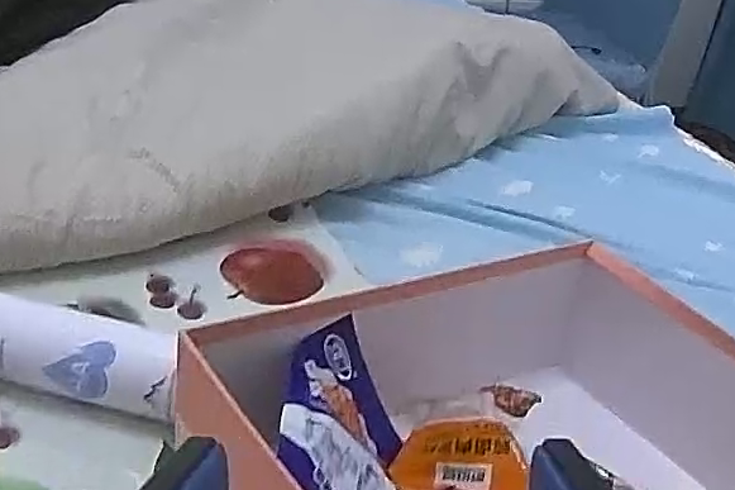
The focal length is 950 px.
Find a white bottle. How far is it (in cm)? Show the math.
Pixel: (34, 343)
Opposite edges: (24, 387), (47, 302)
Apparent size = sqrt((47 - 24)^2 + (387 - 302)^2) = 88 px
Real size ≈ 5.9 cm
Depth = focal length * real size / apparent size = 950 * 5.9 / 88 = 63.7 cm
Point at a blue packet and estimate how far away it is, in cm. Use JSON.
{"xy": [335, 436], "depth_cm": 50.7}
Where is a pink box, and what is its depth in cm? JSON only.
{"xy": [645, 384], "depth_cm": 67.7}
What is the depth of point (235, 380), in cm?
56.6
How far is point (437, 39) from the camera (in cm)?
100.1
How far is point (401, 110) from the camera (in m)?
0.921
